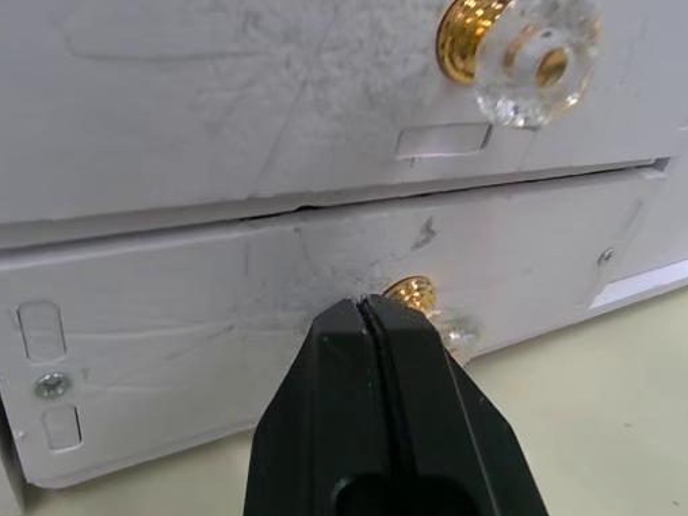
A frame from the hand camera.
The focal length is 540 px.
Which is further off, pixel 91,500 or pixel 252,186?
Pixel 91,500

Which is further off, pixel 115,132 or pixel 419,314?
Pixel 419,314

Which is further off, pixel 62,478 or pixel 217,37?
Pixel 62,478

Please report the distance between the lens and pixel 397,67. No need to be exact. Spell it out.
Eight centimetres

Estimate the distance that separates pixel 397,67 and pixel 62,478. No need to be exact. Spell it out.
Nine centimetres

